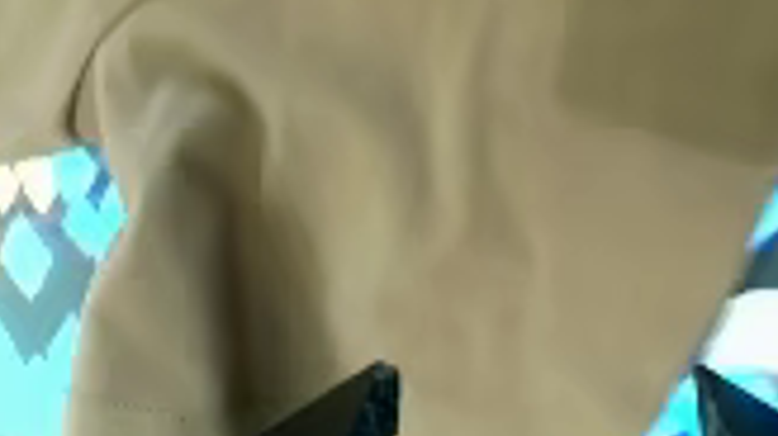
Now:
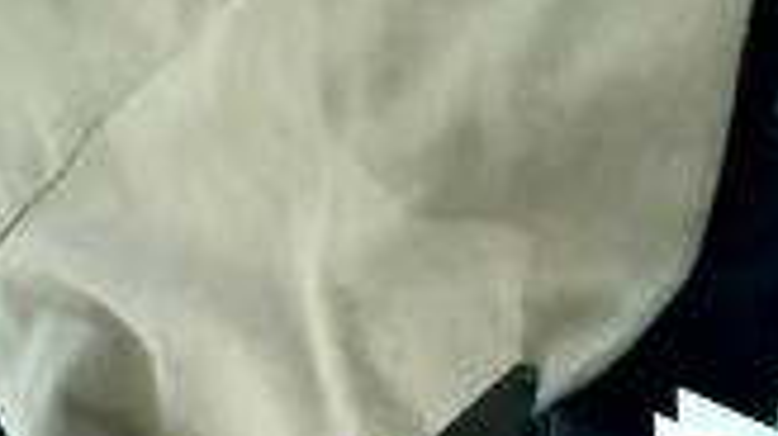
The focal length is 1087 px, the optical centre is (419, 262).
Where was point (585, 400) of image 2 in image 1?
on the gripper
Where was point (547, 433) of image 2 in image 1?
on the gripper
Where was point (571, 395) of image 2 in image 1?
on the gripper
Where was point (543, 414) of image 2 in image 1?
on the gripper
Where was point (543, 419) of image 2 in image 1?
on the gripper
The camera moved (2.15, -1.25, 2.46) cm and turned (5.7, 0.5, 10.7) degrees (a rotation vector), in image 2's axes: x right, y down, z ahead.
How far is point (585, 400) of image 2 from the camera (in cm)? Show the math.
Same point in image 1: it moves with the camera, so can't triangulate
Depth by eye ≈ 14.7 cm
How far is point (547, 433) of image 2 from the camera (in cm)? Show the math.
Same point in image 1: it moves with the camera, so can't triangulate
Depth by eye ≈ 14.2 cm
